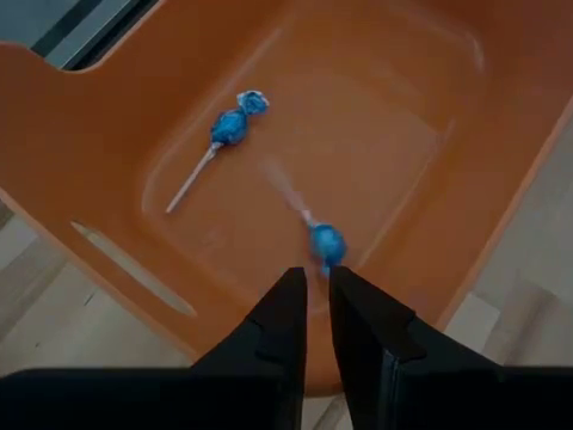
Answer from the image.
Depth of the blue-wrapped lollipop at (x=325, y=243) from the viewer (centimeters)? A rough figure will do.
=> About 22 centimeters from the camera.
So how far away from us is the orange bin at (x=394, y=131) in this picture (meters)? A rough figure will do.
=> I'd estimate 0.25 meters.
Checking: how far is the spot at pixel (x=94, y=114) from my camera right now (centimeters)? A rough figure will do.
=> Somewhere near 20 centimeters.
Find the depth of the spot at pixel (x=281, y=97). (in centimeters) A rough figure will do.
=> 26 centimeters, roughly.
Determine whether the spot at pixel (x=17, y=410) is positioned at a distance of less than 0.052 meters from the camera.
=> yep
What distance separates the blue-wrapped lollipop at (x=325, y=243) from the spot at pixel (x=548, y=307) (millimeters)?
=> Approximately 131 millimeters.
